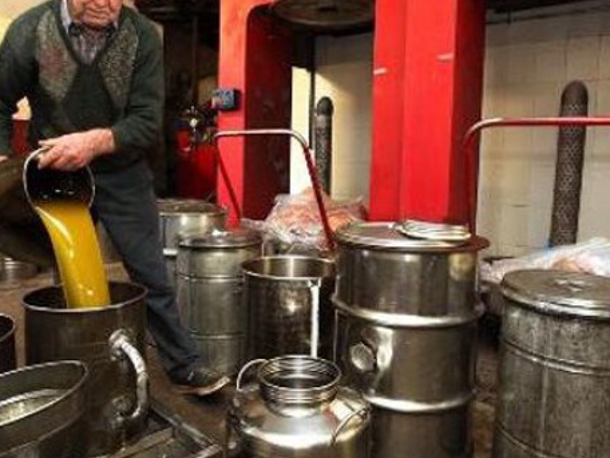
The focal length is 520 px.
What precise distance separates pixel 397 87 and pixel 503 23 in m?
1.21

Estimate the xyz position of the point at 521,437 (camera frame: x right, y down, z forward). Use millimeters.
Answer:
(613, 587, 1470)

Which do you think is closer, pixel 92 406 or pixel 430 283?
pixel 92 406

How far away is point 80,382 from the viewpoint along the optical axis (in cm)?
102

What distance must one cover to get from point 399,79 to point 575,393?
1.77m

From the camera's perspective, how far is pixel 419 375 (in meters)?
1.60

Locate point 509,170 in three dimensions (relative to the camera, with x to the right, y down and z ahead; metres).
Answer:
(1.34, -0.38, 3.32)

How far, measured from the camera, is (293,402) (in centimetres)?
126

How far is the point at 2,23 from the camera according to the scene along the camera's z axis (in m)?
4.78

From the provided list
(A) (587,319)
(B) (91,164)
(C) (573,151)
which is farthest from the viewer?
(C) (573,151)

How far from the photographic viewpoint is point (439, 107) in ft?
7.89

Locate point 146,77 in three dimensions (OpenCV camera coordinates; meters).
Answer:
(-0.57, -0.55, 1.89)

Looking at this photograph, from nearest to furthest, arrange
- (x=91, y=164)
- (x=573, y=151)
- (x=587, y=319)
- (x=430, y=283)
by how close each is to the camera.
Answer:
(x=587, y=319), (x=430, y=283), (x=91, y=164), (x=573, y=151)

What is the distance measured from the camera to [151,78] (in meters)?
1.90

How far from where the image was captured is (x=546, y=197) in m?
3.20

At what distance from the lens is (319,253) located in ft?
7.90

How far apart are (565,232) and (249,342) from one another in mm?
1893

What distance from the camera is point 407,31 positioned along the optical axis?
2.48 meters

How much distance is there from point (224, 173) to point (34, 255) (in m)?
1.50

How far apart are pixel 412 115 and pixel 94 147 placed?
1497 millimetres

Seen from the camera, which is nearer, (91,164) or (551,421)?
(551,421)

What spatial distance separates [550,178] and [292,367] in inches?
96.2
